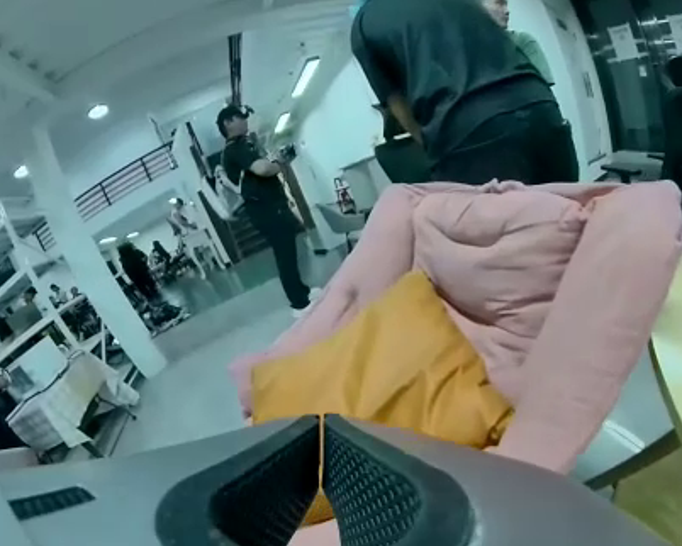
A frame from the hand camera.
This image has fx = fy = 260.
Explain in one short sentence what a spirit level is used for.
A spirit level is used to check whether a surface is perfectly horizontal or vertical.
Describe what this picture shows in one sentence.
A gripper's dark textured fingers point toward a yellow pillow resting on a pink cushioned seat, with several people standing and sitting in a large indoor hall behind it.
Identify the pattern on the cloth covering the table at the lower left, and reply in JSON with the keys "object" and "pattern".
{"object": "tablecloth", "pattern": "checked"}
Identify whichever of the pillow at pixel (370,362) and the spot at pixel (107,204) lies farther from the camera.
It would be the spot at pixel (107,204).
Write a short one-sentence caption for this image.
A gripper reaches toward a cushioned chair in a busy indoor hall.
